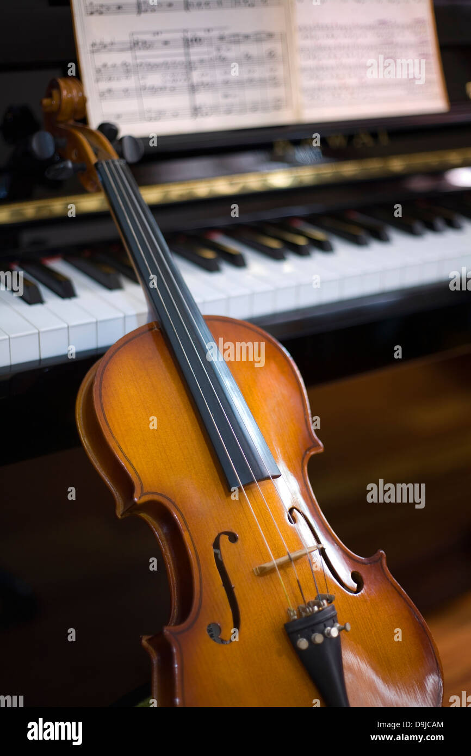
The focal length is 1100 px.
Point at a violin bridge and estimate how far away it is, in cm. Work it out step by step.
Position in the image: (285, 559)
Opposite edges: (254, 572), (322, 545)
Span in the image = sqrt((322 - 254)^2 + (572 - 545)^2) = 73 px
True span ≈ 5.7 cm
Depth = focal length * true span / span in the image = 1100 * 5.7 / 73 = 85.9 cm
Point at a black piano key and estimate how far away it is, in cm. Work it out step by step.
Position in the image: (258, 241)
Opposite edges: (224, 228), (285, 254)
Span in the image = sqrt((285 - 224)^2 + (254 - 228)^2) = 66 px
True span ≈ 7.0 cm
Depth = focal length * true span / span in the image = 1100 * 7.0 / 66 = 116.7 cm
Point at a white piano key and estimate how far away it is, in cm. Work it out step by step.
Position in the image: (94, 304)
Opposite edges: (61, 260), (119, 338)
Span in the image = sqrt((119 - 61)^2 + (338 - 260)^2) = 97 px
True span ≈ 8.9 cm
Depth = focal length * true span / span in the image = 1100 * 8.9 / 97 = 100.9 cm
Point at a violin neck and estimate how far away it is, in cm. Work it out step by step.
Position in the image: (187, 334)
Opposite edges: (107, 162), (257, 479)
Span in the image = sqrt((257 - 107)^2 + (479 - 162)^2) = 351 px
True span ≈ 29.6 cm
Depth = focal length * true span / span in the image = 1100 * 29.6 / 351 = 92.8 cm
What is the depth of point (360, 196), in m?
1.275
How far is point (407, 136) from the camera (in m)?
1.304
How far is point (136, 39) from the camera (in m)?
1.100
